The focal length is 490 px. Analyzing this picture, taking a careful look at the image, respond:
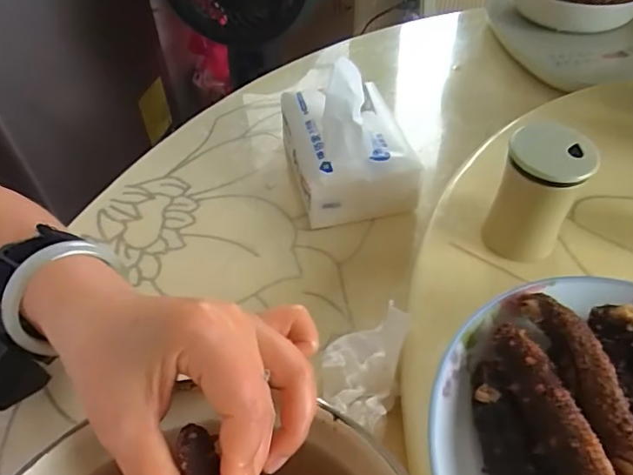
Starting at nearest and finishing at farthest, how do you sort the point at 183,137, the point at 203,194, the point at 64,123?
the point at 203,194 → the point at 183,137 → the point at 64,123

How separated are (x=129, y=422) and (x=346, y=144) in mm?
248

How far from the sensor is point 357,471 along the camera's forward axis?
0.23 metres

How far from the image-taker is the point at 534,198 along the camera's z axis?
31.1 cm

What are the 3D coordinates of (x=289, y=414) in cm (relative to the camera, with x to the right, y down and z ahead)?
(-1.2, 7.9, 22.5)

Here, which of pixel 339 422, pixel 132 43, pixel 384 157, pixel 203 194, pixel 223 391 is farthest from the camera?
pixel 132 43

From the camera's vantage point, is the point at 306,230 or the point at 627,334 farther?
the point at 306,230

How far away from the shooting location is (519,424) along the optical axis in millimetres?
234

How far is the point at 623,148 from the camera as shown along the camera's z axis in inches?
16.09

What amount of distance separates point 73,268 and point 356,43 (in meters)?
0.46

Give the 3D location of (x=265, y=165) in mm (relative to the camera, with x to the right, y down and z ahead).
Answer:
(-48, -68, 462)

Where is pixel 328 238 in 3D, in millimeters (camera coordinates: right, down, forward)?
(10, 1, 407)

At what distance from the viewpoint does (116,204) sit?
432mm

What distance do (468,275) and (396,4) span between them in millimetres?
700

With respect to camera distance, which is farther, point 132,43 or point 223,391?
point 132,43

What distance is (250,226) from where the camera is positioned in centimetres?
41.6

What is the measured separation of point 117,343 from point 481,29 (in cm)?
59.1

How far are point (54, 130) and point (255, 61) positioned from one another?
2.288ft

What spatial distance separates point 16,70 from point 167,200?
97.4cm

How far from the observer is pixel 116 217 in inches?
16.72

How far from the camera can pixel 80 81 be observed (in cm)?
115.6

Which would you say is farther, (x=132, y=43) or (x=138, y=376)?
(x=132, y=43)

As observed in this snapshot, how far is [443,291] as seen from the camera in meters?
0.32
